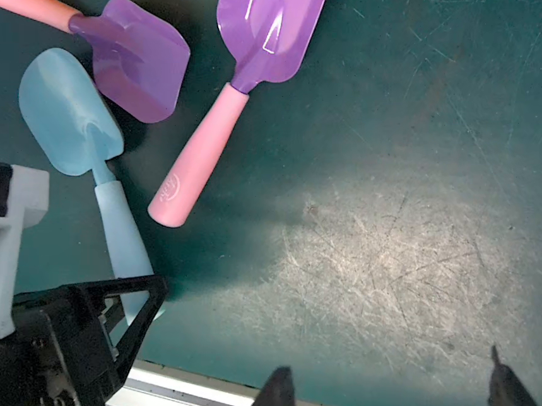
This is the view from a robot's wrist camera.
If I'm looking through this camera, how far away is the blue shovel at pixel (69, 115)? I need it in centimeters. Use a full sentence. From the viewpoint of this photo, the blue shovel at pixel (69, 115) is 36.8 cm away.
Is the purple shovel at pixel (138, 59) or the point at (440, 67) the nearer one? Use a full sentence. From the camera's viewpoint, the closer of the purple shovel at pixel (138, 59) and the point at (440, 67) is the point at (440, 67).
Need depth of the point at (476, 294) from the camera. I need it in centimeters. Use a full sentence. The range from the camera to the point at (476, 294) is 26.6 cm.
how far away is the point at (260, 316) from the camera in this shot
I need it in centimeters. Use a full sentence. The estimated depth of the point at (260, 316) from the camera is 34.7 cm.
